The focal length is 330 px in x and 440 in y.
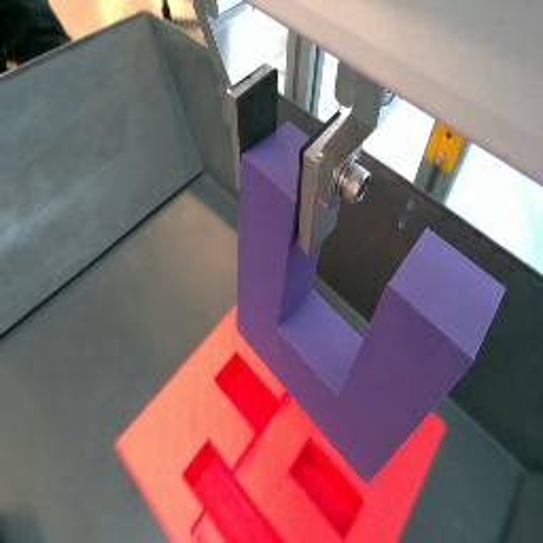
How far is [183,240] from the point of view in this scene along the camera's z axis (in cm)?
50.0

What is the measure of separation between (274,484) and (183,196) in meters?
0.37

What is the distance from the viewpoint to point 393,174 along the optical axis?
363 millimetres

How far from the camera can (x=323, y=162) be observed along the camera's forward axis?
110 mm

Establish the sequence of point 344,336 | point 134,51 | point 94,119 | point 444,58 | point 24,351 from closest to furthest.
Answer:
point 444,58
point 344,336
point 24,351
point 94,119
point 134,51

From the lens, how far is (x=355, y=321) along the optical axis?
0.44 m

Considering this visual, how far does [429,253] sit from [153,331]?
37.8cm

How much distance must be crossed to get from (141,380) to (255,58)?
13.63 inches

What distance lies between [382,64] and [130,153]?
1.656ft

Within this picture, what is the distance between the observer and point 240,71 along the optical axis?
5.01 inches

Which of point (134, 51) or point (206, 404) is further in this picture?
point (134, 51)

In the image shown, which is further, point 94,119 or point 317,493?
point 94,119

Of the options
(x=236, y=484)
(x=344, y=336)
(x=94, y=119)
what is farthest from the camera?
(x=94, y=119)

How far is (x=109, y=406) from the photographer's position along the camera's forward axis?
0.38 meters

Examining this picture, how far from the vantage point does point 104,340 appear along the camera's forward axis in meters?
0.42

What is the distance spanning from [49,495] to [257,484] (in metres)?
0.22

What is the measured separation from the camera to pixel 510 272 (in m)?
0.31

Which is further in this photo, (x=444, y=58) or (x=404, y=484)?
(x=404, y=484)

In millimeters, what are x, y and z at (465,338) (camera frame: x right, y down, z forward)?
(62, 16, 102)

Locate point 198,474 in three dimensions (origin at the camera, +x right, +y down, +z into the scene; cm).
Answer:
(-6.9, 15.6, 33.6)

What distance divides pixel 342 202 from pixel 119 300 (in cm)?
31.2

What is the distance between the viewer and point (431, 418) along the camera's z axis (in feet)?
1.08

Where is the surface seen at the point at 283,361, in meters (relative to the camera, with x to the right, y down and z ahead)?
(0.010, 0.038, 0.184)
